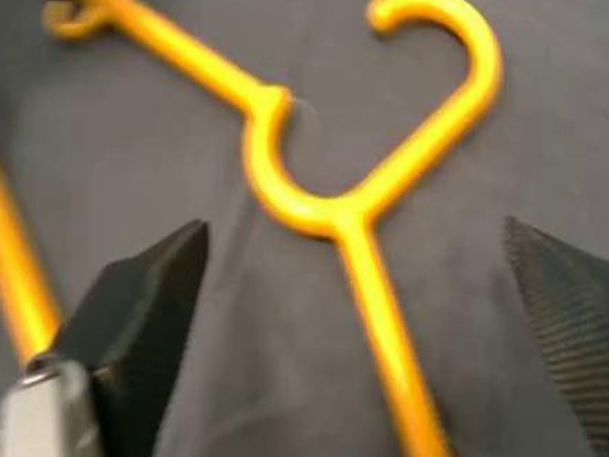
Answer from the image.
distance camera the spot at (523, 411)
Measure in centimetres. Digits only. 13.3
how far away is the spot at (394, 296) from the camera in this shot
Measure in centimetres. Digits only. 14.9
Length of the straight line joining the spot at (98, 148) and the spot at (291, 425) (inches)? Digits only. 4.3
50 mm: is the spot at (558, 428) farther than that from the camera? Yep
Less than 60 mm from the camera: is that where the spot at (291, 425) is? Nope
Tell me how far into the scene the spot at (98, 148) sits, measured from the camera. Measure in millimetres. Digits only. 177
